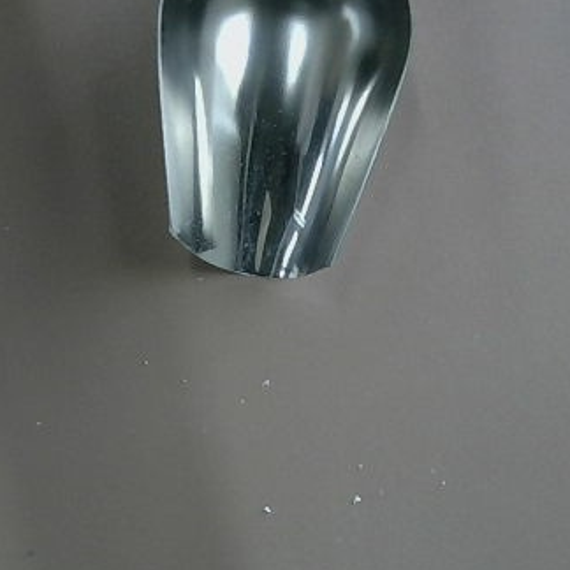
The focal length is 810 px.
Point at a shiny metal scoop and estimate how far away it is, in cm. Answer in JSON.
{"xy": [287, 4], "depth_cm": 32.4}
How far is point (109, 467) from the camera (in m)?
0.36
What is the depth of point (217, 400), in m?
0.35
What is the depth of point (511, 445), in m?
0.35
